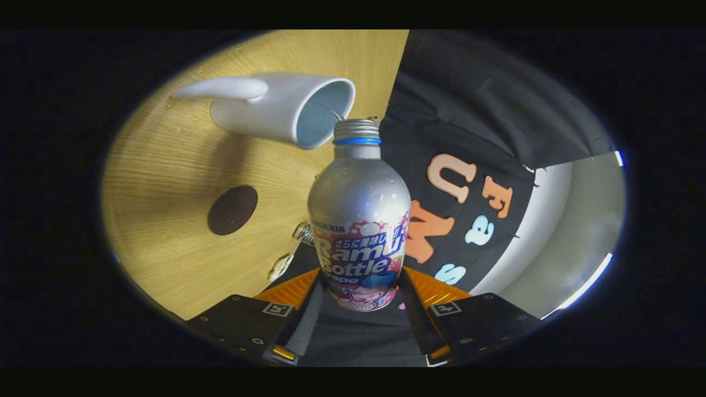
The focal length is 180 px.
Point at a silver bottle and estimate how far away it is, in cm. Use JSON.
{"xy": [359, 215], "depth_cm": 8.5}
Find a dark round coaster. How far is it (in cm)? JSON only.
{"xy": [233, 209], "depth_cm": 20.4}
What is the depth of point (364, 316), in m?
0.752
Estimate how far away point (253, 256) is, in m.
0.320
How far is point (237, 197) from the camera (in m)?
0.202
